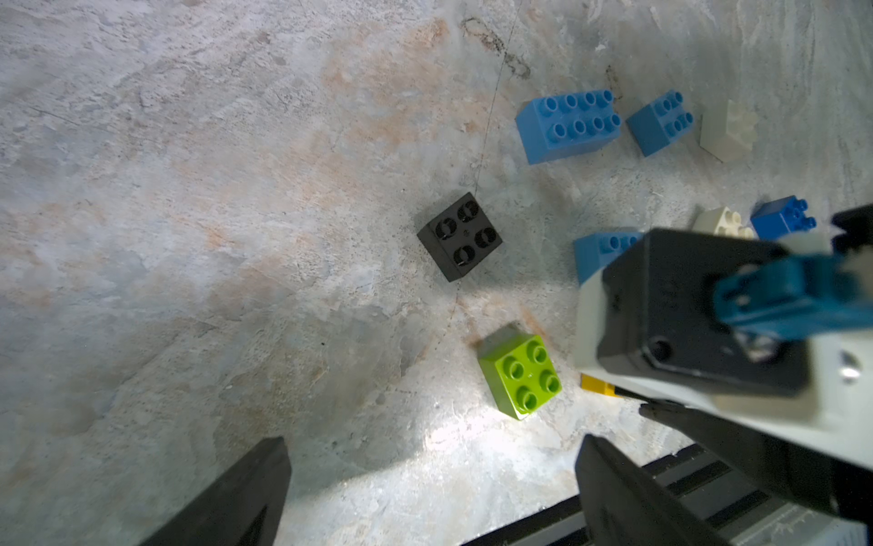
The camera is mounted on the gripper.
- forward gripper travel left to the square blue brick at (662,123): 18.3 centimeters
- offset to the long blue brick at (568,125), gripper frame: 8.6 centimeters to the right, 8.1 centimeters up and 15.0 centimeters forward
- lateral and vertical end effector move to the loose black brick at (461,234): 1.6 centimeters to the right and 3.5 centimeters up
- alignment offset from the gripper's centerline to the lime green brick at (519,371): 4.5 centimeters to the right and 2.3 centimeters down
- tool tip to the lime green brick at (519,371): 7.7 centimeters
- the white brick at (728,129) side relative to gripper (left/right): right
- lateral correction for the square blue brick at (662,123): right
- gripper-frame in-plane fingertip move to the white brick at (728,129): 24.0 centimeters to the right and 7.7 centimeters up
